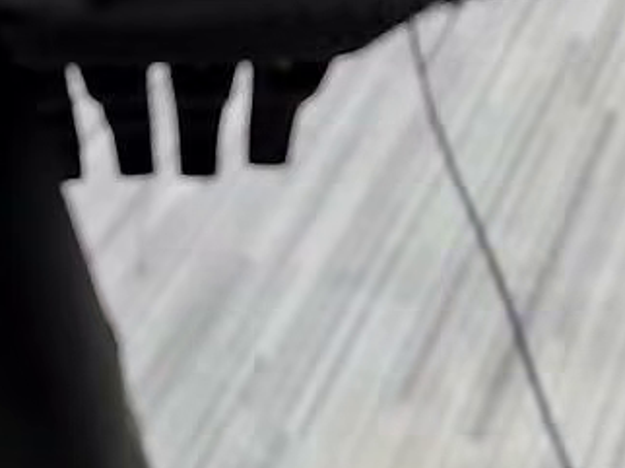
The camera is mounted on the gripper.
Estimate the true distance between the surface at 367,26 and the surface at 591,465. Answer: Just about 665 mm.
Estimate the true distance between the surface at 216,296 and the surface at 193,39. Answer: Just about 607 mm.
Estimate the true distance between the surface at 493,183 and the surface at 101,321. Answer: Just about 709 mm.
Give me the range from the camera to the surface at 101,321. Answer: 91 mm or so.
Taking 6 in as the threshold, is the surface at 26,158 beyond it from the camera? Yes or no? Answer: no
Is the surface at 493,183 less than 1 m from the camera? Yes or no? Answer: yes
